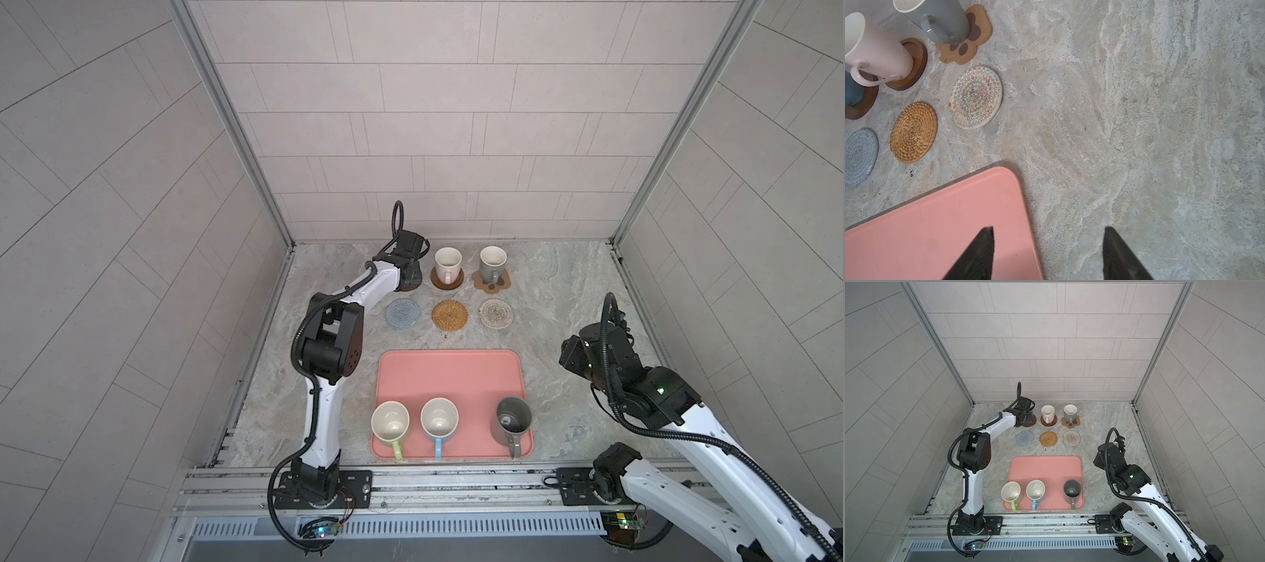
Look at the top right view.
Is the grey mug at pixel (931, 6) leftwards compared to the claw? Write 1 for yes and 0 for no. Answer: 1
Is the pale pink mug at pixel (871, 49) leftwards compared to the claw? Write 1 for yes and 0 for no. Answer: 1
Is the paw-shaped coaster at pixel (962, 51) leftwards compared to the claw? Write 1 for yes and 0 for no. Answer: 1
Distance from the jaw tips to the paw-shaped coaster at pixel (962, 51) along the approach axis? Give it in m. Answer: 0.348
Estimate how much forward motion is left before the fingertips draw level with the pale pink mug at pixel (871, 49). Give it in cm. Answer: 29.9
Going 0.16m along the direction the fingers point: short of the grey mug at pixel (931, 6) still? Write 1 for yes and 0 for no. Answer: 1
